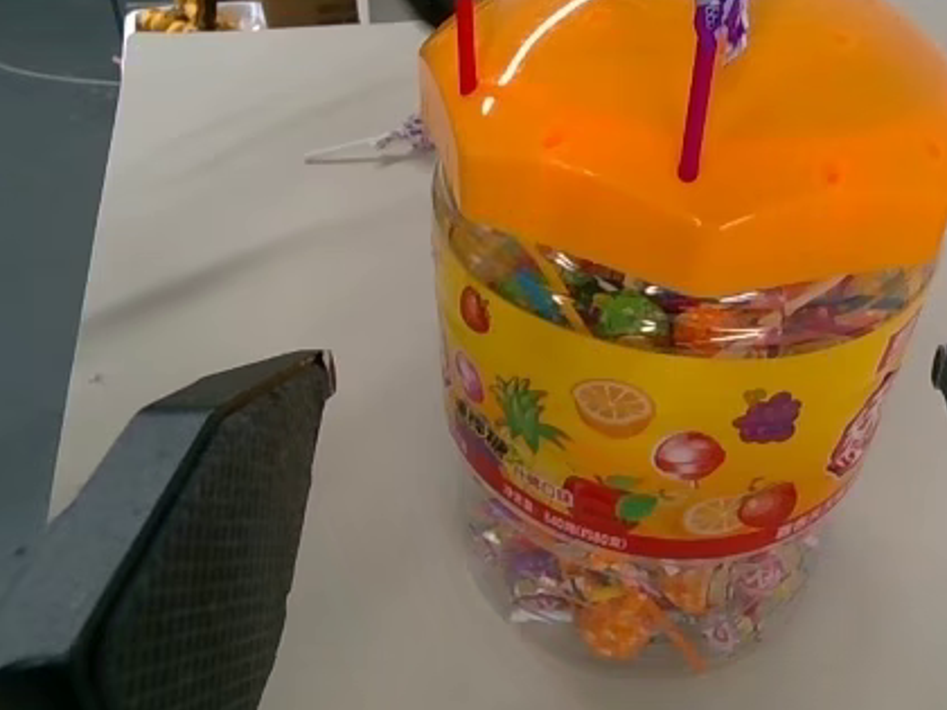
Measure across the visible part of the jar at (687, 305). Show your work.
Physical span ≈ 12.0 cm
Endpoints: (436, 228), (897, 370)
Span in the image = √((897 - 436)² + (370 - 228)²) = 482 px
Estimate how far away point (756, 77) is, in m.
0.18
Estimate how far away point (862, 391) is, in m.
0.22
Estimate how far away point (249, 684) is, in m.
0.08
